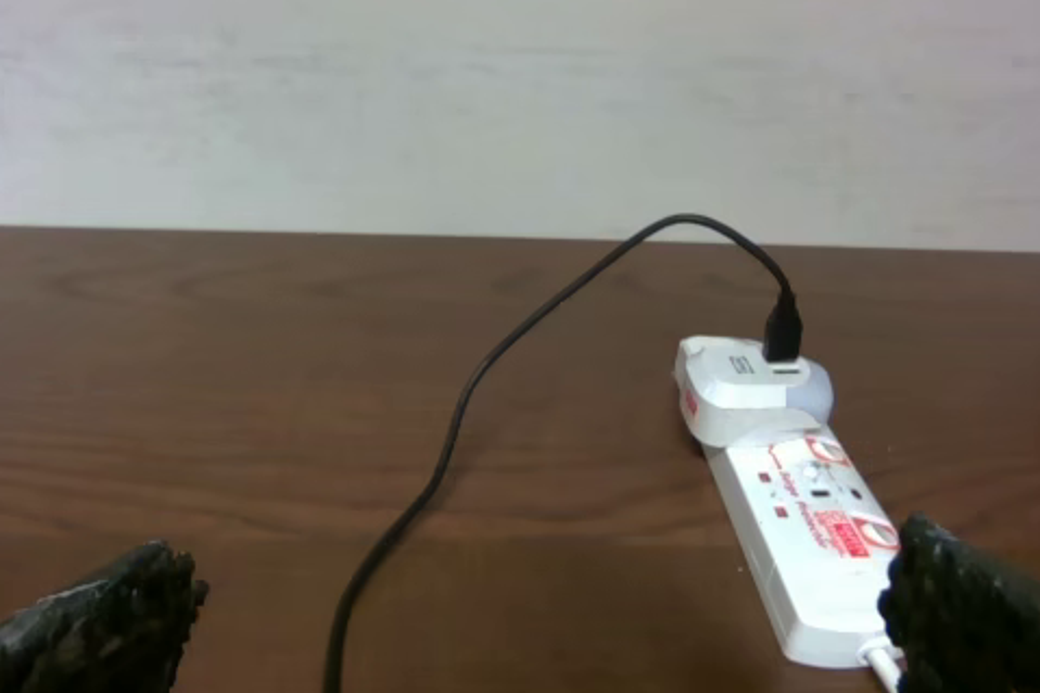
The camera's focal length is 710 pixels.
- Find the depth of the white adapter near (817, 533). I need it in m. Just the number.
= 0.299
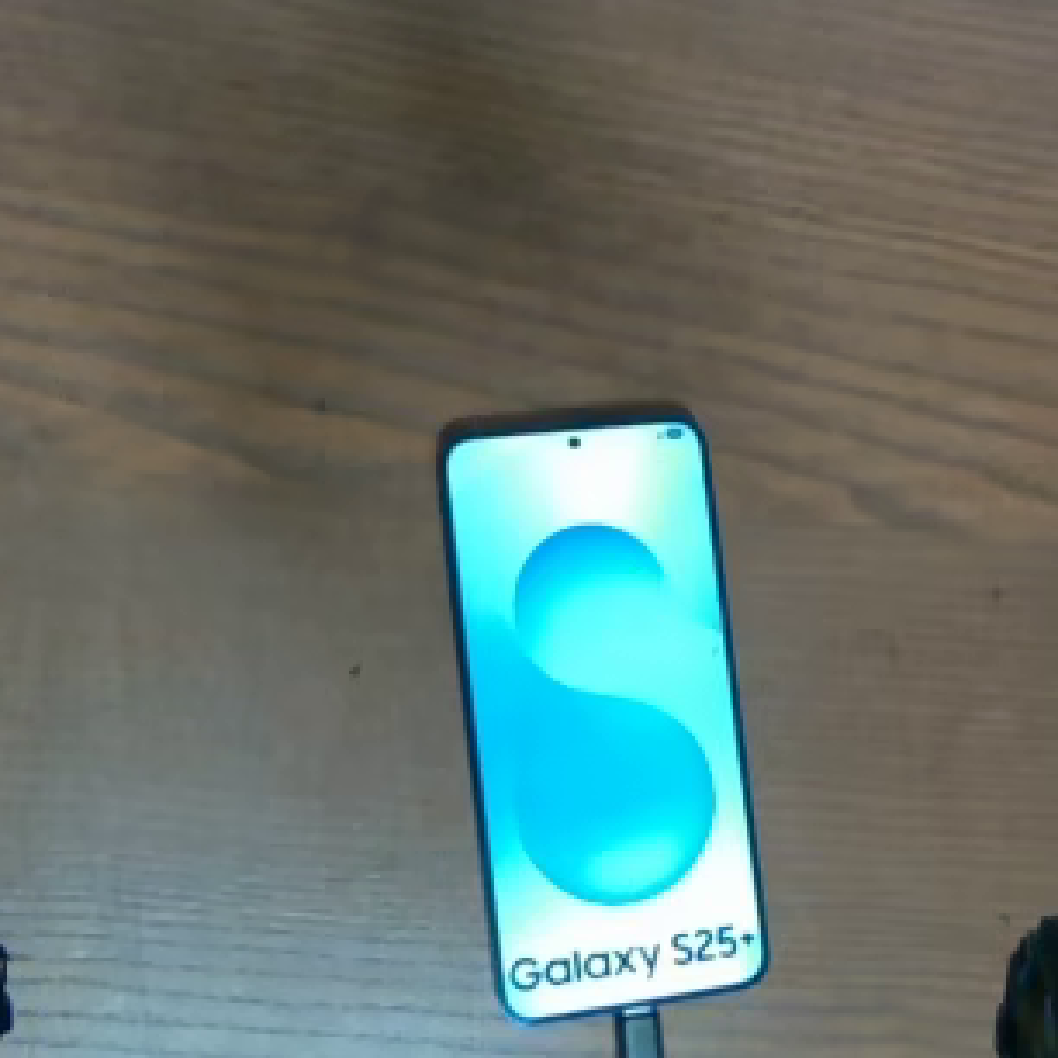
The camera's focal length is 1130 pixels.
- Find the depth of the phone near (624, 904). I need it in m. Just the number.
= 0.301
